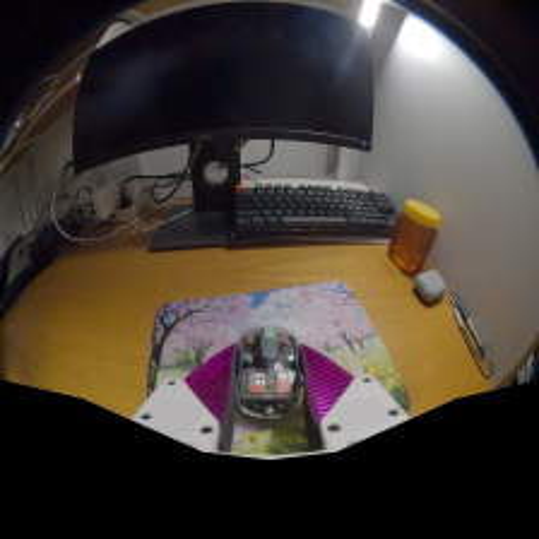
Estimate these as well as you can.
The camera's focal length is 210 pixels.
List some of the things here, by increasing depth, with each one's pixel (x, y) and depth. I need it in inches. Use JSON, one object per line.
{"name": "floral mouse pad", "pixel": [328, 318], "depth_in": 9.8}
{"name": "orange bottle", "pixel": [415, 234], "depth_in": 11.3}
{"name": "black keyboard", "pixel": [265, 212], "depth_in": 13.5}
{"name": "white power adapter", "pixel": [107, 198], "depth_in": 15.2}
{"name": "white power adapter", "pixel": [133, 191], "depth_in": 17.5}

